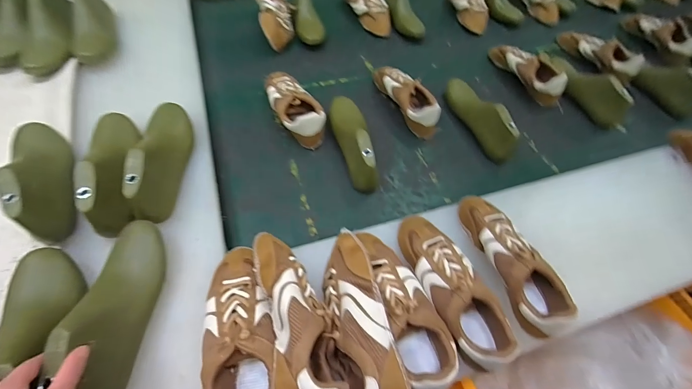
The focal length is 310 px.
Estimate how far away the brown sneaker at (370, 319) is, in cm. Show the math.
Edges: (342, 230), (393, 388)
Actual size parallel to the image plane ≈ 21.5 cm
Size in pixels = √((393 − 342)² + (388 − 230)²) = 166 px
Depth = focal length × actual size ÷ size in pixels = 310 × 21.5 ÷ 166 = 40.2 cm
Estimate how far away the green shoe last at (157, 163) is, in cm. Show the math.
Edges: (174, 103), (138, 219)
Actual size parallel to the image plane ≈ 20.2 cm
Size in pixels = √((174 − 138)² + (219 − 103)²) = 121 px
Depth = focal length × actual size ÷ size in pixels = 310 × 20.2 ÷ 121 = 51.8 cm
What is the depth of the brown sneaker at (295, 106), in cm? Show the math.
Edges: (266, 77), (323, 140)
Actual size parallel to the image plane ≈ 18.5 cm
Size in pixels = √((323 − 266)² + (140 − 77)²) = 85 px
Depth = focal length × actual size ÷ size in pixels = 310 × 18.5 ÷ 85 = 67.5 cm
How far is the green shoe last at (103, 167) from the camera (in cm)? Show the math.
Edges: (114, 112), (103, 236)
Actual size parallel to the image plane ≈ 19.9 cm
Size in pixels = √((114 − 103)² + (236 − 112)²) = 124 px
Depth = focal length × actual size ÷ size in pixels = 310 × 19.9 ÷ 124 = 49.8 cm
